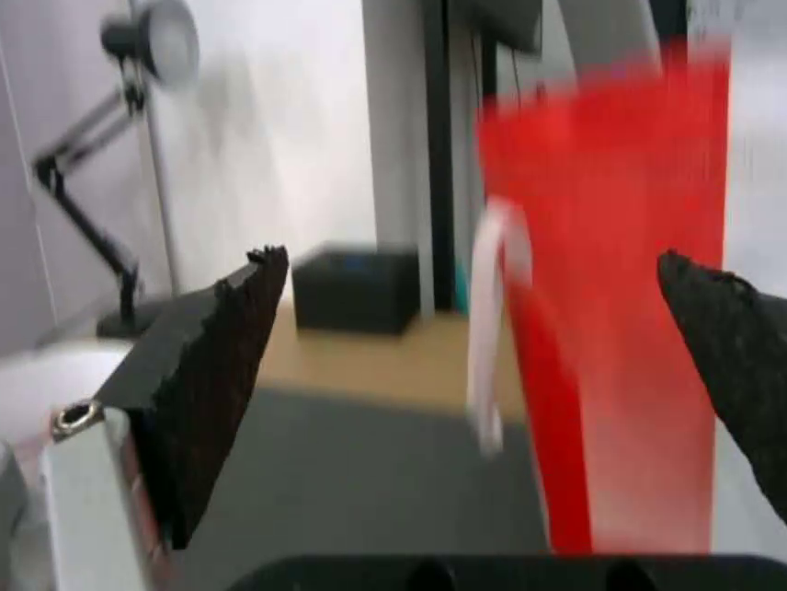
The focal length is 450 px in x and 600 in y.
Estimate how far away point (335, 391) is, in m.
0.630
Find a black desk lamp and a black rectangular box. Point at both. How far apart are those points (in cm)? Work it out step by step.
Black desk lamp: pixel (154, 42), depth ≈ 71.8 cm
Black rectangular box: pixel (362, 291), depth ≈ 76.0 cm
Gap across the image ≈ 44.8 cm
Depth gap = 76.0 − 71.8 = 4.2 cm
Total distance = √(gap across the image² + depth gap²) = √(44.8² + 4.2²) = 45.0 cm
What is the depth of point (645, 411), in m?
0.166
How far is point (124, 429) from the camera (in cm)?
6.8
